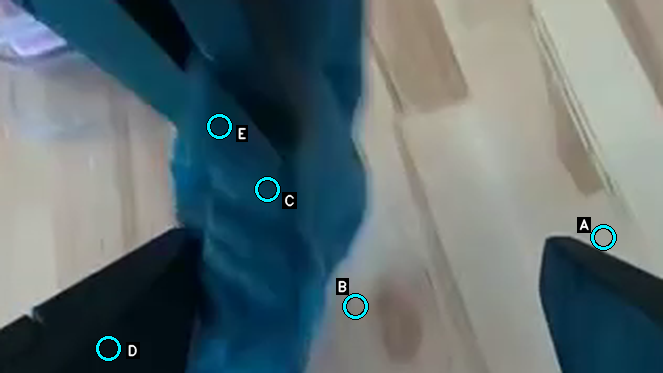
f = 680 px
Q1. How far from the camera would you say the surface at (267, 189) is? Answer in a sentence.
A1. Its depth is about 95 millimeters.

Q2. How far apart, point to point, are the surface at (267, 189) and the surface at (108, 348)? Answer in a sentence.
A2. I get 32 millimeters.

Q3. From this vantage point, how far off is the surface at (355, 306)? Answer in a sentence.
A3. I'd say 316 millimeters.

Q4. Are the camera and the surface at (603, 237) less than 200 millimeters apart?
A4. no

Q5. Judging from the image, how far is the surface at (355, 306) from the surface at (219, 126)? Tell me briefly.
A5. approx 235 millimeters

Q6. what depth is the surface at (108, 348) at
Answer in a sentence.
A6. I'd say 72 millimeters.

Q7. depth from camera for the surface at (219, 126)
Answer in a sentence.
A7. It's about 91 millimeters away.

